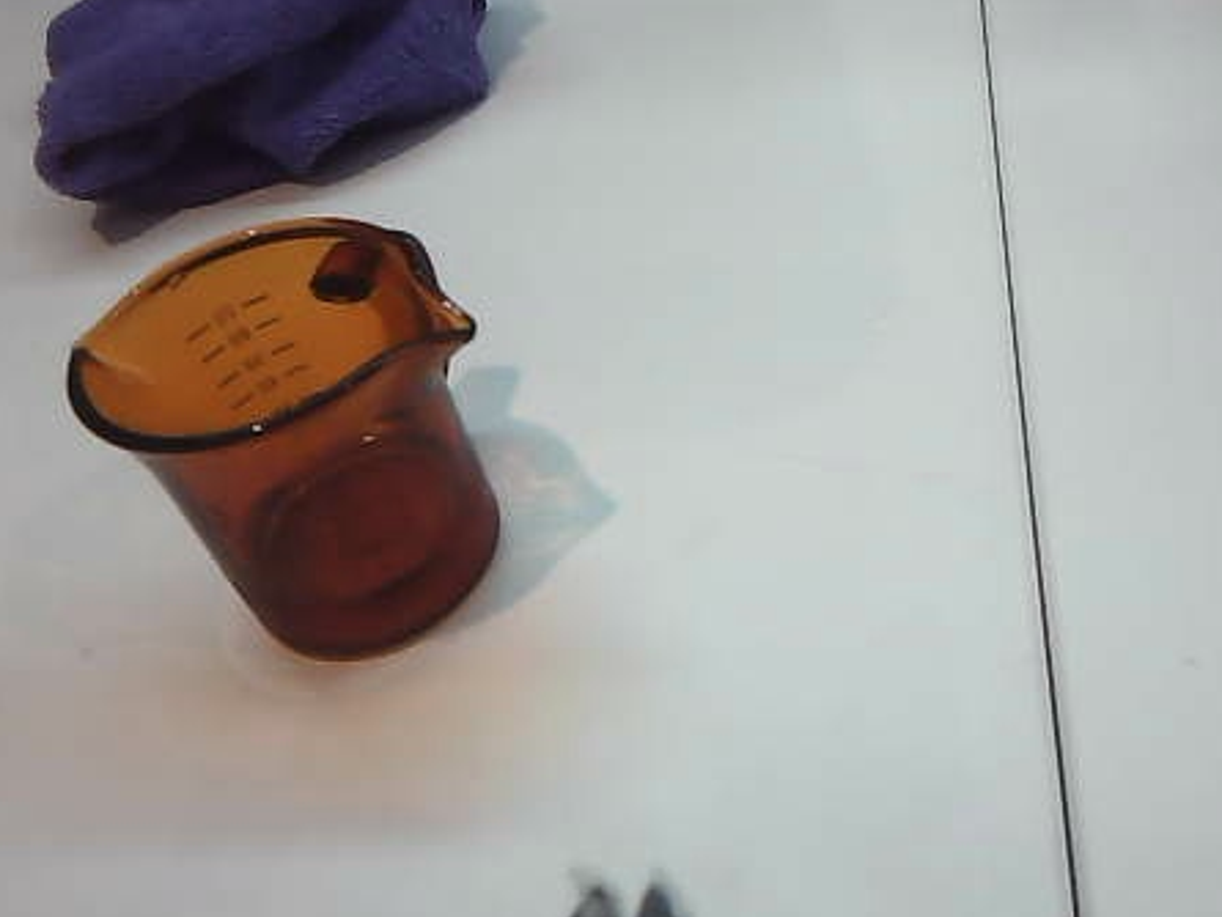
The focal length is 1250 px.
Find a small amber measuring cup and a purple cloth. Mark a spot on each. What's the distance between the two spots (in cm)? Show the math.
Small amber measuring cup: pixel (273, 372), depth ≈ 23.7 cm
Purple cloth: pixel (229, 56), depth ≈ 34.0 cm
Gap in the image plane ≈ 10.3 cm
Depth gap = 34.0 - 23.7 = 10.3 cm
Straight-line distance = √(gap in the image plane² + depth gap²) = √(10.3² + 10.3²) = 14.6 cm
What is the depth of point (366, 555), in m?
0.22
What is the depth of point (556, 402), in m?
0.28
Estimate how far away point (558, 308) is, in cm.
30.2
